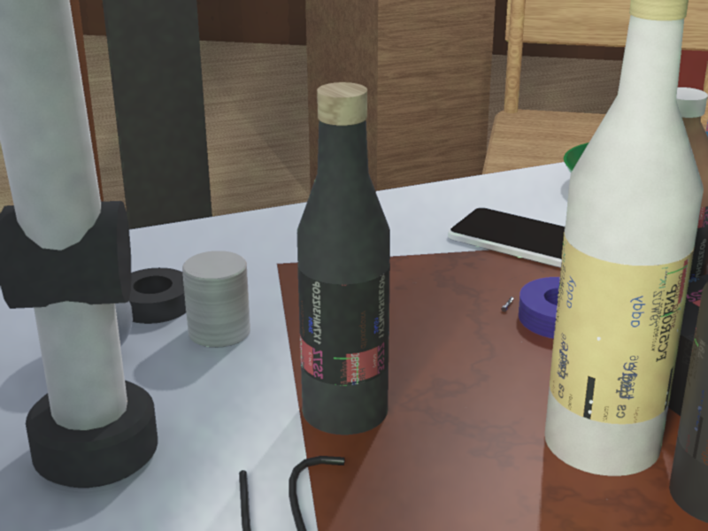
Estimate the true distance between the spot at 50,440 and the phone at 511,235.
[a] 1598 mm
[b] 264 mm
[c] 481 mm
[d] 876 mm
c
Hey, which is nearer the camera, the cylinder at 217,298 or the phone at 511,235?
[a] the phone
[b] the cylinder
b
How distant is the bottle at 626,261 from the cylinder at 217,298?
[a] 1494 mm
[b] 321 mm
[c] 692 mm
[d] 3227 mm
b
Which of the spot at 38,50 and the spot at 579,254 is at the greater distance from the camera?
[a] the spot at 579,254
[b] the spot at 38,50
a
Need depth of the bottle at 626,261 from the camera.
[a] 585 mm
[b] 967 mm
a
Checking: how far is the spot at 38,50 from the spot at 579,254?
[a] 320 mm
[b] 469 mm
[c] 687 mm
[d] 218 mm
a
